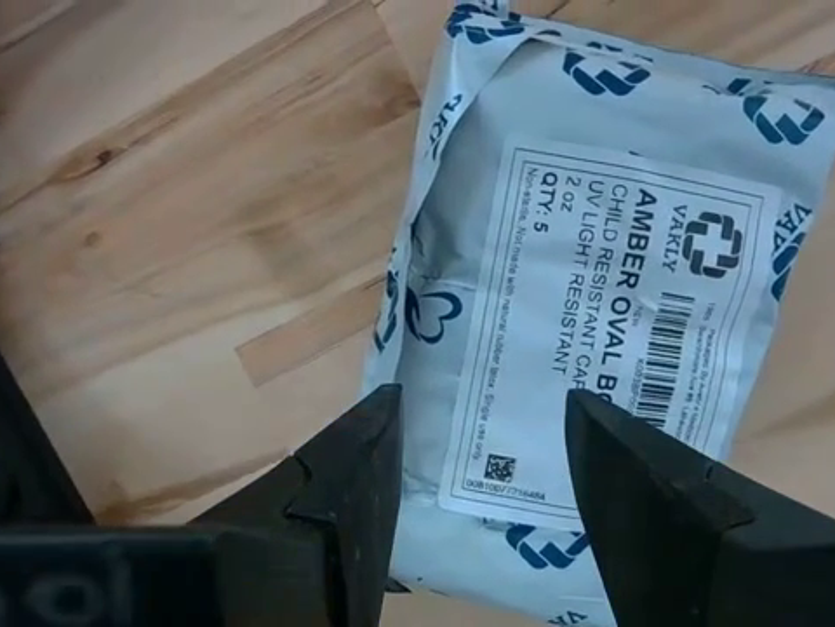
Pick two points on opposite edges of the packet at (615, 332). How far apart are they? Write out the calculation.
Physical size ≈ 10.5 cm
Edges: (386, 283), (758, 364)
Size in pixels = √((758 − 386)² + (364 − 283)²) = 381 px
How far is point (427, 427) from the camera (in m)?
0.153
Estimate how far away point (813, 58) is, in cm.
17.4
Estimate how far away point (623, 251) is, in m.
0.145
